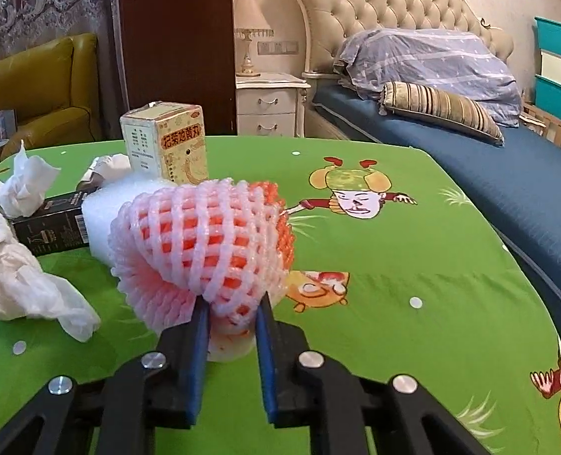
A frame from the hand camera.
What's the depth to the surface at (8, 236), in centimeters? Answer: 15 centimeters
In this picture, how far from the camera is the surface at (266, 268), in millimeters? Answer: 114 millimeters
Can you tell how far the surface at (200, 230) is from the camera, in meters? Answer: 0.11 meters
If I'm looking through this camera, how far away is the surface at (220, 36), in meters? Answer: 0.61 meters
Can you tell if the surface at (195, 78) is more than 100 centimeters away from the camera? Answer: no
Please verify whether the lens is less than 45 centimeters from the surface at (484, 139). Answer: no
